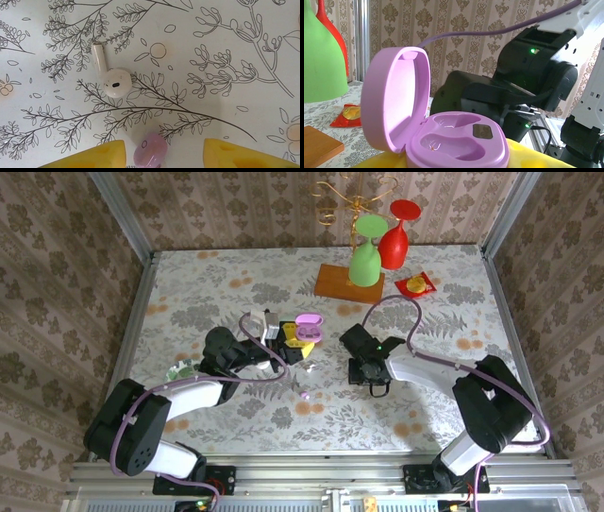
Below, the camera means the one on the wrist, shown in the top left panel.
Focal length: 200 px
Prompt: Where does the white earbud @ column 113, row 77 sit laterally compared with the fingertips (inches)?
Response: 1.0 in left.

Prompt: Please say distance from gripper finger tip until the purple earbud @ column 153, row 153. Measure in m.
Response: 0.020 m.

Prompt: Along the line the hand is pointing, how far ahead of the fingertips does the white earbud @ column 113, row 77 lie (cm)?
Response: 2.2 cm.

